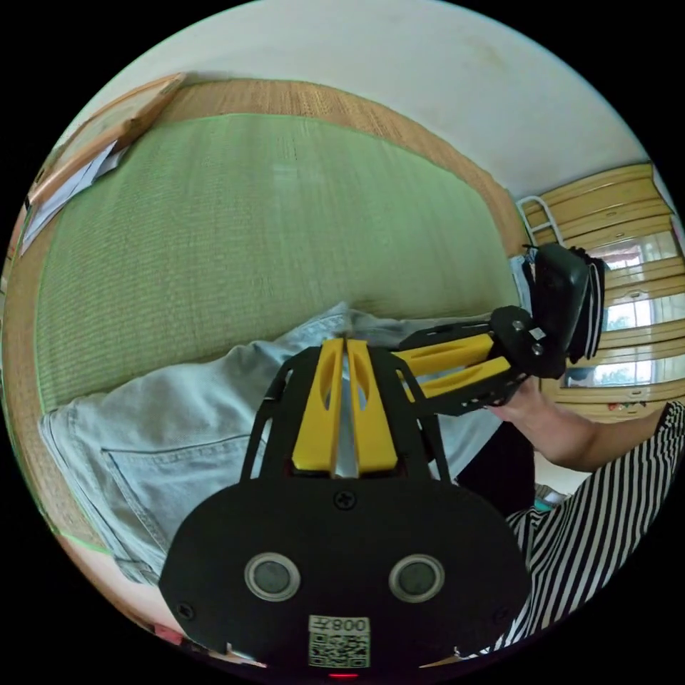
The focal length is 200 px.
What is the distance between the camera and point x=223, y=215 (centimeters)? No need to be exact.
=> In camera coordinates, point x=223, y=215 has a depth of 22 cm.
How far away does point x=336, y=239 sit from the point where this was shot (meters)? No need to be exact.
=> Point x=336, y=239 appears at a camera distance of 0.31 m.
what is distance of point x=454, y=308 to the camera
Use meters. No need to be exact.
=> Point x=454, y=308 is at a depth of 0.43 m.
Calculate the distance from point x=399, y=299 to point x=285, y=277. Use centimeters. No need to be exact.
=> Going straight from point x=399, y=299 to point x=285, y=277 covers 20 cm.
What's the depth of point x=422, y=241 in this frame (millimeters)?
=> Seen from the camera, point x=422, y=241 lies at a depth of 402 mm.
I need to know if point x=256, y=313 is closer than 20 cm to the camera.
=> Nope
